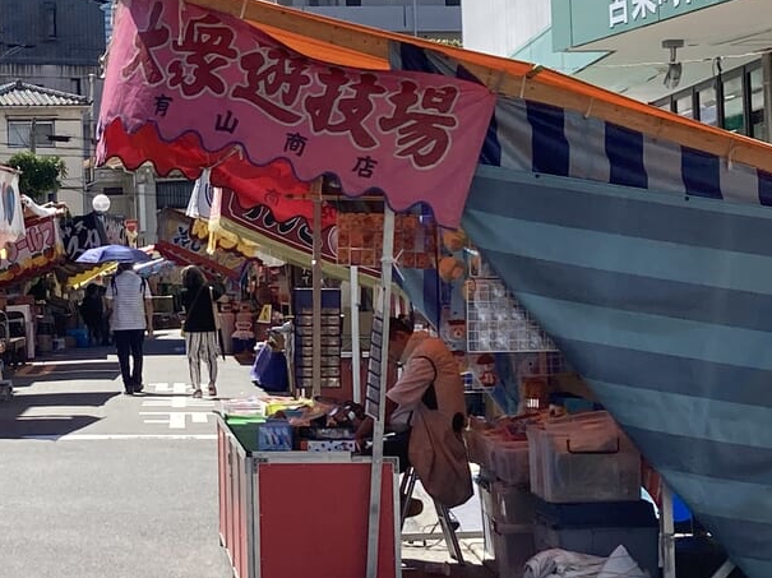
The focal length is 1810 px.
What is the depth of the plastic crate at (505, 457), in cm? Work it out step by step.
Edge pixels: (474, 461), (529, 461)
Real span ≈ 30.2 cm
Span in the image = 529 − 474 = 55 px
Distance from the camera = focal length × real span / span in the image = 1810 × 30.2 / 55 = 993.9 cm
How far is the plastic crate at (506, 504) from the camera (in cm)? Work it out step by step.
Edge pixels: (481, 500), (536, 500)
Real span ≈ 30.6 cm
Span in the image = 536 − 481 = 55 px
Distance from the camera = focal length × real span / span in the image = 1810 × 30.6 / 55 = 1007.0 cm
